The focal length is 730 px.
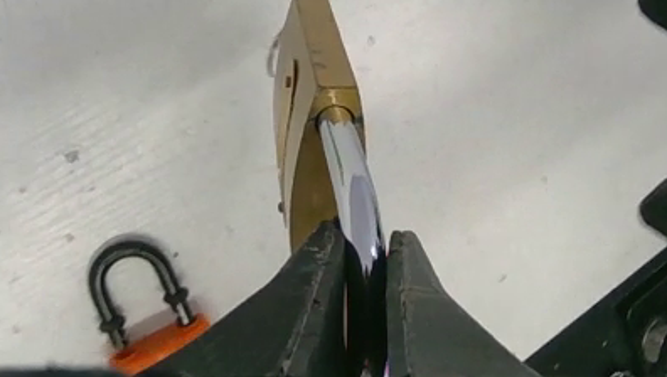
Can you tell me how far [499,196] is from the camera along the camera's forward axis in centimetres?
37.1

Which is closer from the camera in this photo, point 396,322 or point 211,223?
point 396,322

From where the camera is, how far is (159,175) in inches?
11.58

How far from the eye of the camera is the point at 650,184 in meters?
0.419

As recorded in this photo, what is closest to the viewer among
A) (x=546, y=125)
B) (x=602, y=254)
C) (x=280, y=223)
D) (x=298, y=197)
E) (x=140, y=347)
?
(x=298, y=197)

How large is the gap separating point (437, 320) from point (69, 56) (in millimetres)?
217

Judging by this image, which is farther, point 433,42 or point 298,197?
point 433,42

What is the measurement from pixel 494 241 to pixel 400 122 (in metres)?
0.090

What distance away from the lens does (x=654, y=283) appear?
436 millimetres

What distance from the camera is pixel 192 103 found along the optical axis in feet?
0.960

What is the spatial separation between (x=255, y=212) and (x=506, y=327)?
164 millimetres

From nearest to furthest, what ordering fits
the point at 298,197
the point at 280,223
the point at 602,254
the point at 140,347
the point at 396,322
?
the point at 396,322
the point at 298,197
the point at 140,347
the point at 280,223
the point at 602,254

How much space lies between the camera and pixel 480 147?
1.175 feet

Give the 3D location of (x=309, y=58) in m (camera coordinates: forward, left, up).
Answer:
(0.166, 0.005, 0.030)

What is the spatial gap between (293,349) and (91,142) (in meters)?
0.216

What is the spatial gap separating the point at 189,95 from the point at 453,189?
139 millimetres

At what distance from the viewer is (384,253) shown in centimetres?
13.0

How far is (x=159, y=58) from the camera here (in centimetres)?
28.3

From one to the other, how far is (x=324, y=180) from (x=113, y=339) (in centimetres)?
16.7

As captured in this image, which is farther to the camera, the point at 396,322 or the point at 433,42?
the point at 433,42

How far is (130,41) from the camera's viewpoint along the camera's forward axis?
0.909 feet

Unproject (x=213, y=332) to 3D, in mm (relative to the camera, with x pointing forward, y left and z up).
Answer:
(93, 15, -18)

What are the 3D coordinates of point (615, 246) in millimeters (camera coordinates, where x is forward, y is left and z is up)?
(418, -167, -34)
